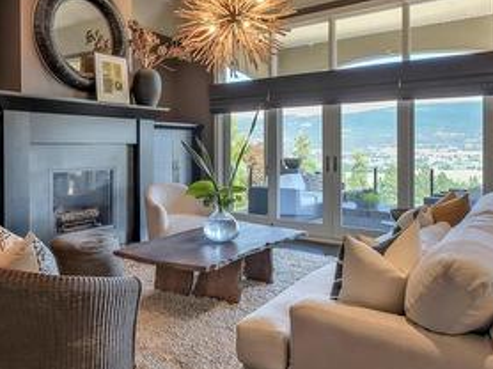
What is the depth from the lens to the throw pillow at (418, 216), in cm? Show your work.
Opposite edges: (396, 222), (432, 215)
True size parallel to the image plane ≈ 24.0 cm
Size in pixels = √((432 - 396)² + (222 - 215)²) = 37 px
Focal length ≈ 400 px
Depth = focal length × true size / size in pixels = 400 × 24.0 / 37 = 259.5 cm
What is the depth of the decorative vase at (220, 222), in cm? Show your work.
Opposite edges: (218, 206), (218, 243)
True size parallel to the image plane ≈ 27.9 cm
Size in pixels = 243 - 206 = 37 px
Depth = focal length × true size / size in pixels = 400 × 27.9 / 37 = 301.6 cm
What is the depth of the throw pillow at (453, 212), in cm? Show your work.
Opposite edges: (431, 208), (470, 208)
True size parallel to the image plane ≈ 26.3 cm
Size in pixels = 470 - 431 = 39 px
Depth = focal length × true size / size in pixels = 400 × 26.3 / 39 = 269.7 cm
